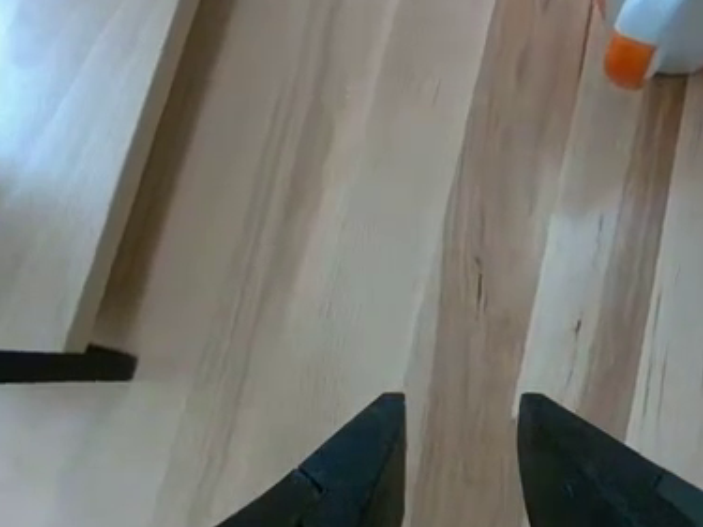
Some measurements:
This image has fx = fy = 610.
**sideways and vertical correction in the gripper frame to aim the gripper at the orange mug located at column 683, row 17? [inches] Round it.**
3 in right, then 3 in up

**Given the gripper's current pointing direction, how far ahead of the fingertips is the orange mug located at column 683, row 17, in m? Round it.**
0.10 m

